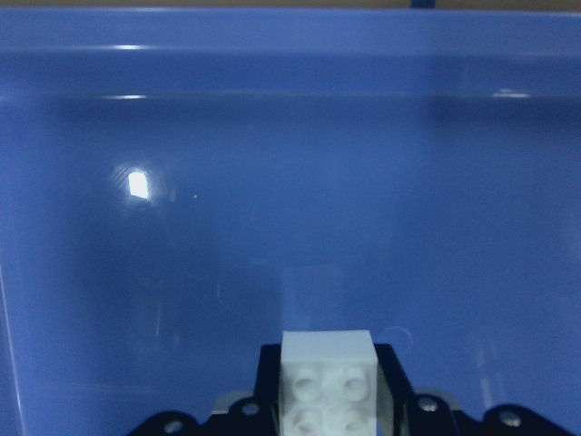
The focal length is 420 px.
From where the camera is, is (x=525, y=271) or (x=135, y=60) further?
(x=525, y=271)

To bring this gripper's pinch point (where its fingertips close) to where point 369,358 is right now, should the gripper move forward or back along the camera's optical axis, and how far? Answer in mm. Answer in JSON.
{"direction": "back", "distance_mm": 21}

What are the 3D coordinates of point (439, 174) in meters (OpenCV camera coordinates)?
(0.062, -0.019, 0.178)

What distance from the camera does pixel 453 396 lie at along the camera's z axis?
0.194m

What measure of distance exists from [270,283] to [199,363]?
5.0 cm

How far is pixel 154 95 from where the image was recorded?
169 mm

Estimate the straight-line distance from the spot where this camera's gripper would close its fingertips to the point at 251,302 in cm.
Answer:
4.5

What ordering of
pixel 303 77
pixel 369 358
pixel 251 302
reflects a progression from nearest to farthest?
pixel 369 358 < pixel 303 77 < pixel 251 302

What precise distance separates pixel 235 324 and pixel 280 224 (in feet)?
0.163

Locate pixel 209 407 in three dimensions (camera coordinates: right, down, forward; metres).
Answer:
(-0.039, 0.087, 0.196)

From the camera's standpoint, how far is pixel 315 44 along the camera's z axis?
139 mm

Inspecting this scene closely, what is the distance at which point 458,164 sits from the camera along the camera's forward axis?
17.8 cm

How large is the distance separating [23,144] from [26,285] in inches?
2.38

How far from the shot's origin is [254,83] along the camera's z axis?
16.6 cm

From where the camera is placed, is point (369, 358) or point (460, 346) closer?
point (369, 358)

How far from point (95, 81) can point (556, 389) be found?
0.245 meters

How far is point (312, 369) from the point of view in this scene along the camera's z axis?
13.8 cm

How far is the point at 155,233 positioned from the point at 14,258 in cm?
6.2

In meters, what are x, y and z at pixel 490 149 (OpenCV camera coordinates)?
(0.083, -0.030, 0.177)

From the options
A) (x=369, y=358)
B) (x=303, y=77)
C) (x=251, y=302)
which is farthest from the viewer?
(x=251, y=302)

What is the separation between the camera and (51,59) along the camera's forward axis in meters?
0.145

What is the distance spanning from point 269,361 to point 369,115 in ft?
0.340

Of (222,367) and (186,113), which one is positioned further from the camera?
(222,367)

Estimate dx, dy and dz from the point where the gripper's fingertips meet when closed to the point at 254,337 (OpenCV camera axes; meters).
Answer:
(-0.030, -0.004, 0.030)

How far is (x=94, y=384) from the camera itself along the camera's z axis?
0.192 metres

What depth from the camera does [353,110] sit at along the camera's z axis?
0.172m

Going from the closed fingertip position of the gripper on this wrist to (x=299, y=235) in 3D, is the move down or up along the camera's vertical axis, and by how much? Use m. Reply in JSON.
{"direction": "up", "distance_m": 0.051}
